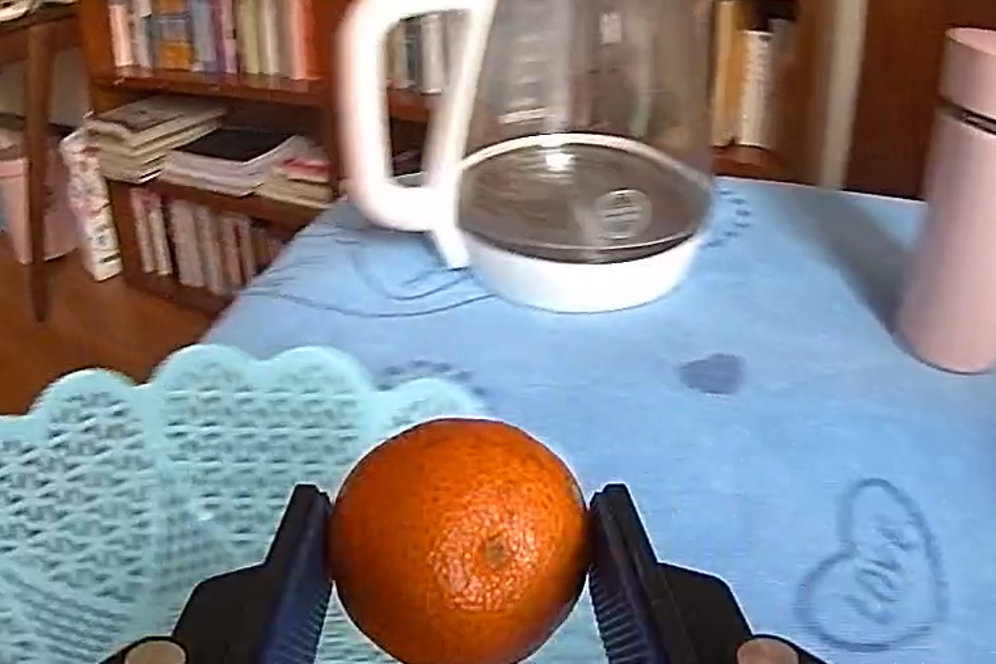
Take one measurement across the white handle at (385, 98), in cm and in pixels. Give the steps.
Actual span ≈ 6.3 cm
Edges: (338, 93), (467, 109)
Span in pixels = √((467 - 338)² + (109 - 93)²) = 130 px
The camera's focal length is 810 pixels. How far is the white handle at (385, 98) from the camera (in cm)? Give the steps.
Distance = focal length · actual span / span in pixels = 810 · 6.3 / 130 = 39.3 cm
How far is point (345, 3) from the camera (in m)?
1.354
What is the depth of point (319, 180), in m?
1.558
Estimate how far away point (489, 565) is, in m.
0.103
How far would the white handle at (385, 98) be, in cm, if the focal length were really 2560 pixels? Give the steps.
Distance = focal length · actual span / span in pixels = 2560 · 6.3 / 130 = 124.1 cm
